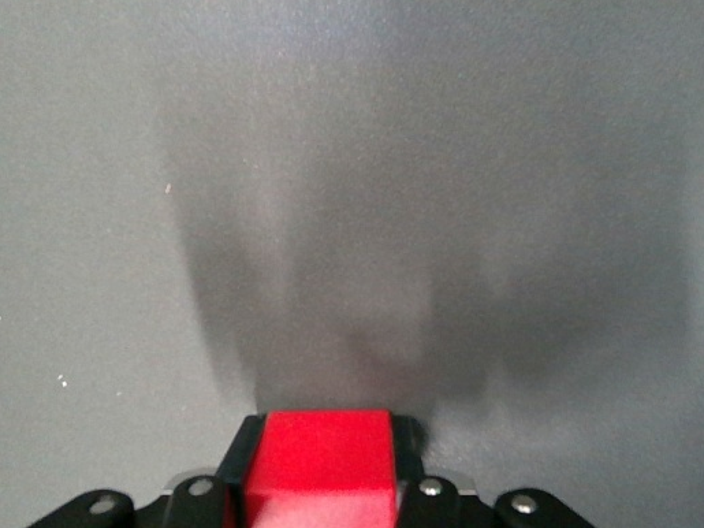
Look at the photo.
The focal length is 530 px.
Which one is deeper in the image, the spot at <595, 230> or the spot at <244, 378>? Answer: the spot at <244, 378>
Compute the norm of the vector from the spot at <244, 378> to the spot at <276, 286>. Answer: 3 cm
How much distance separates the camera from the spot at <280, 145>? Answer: 14 cm
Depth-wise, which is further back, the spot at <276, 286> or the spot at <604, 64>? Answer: the spot at <276, 286>
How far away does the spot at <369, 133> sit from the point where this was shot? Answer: 14 cm
